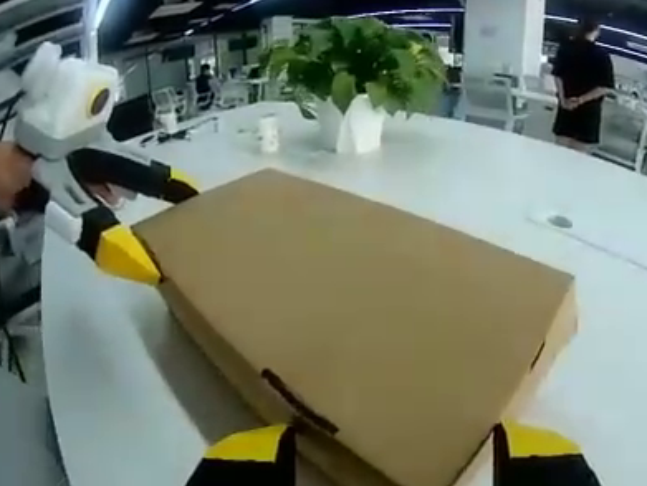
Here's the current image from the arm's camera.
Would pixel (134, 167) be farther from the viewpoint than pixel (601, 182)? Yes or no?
no
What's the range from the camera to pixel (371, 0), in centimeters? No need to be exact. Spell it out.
five hundred nine centimetres
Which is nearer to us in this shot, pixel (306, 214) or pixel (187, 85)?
pixel (306, 214)
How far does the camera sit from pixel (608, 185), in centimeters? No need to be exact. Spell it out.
fifty-five centimetres
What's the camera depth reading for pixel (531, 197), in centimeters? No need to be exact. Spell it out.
forty-nine centimetres
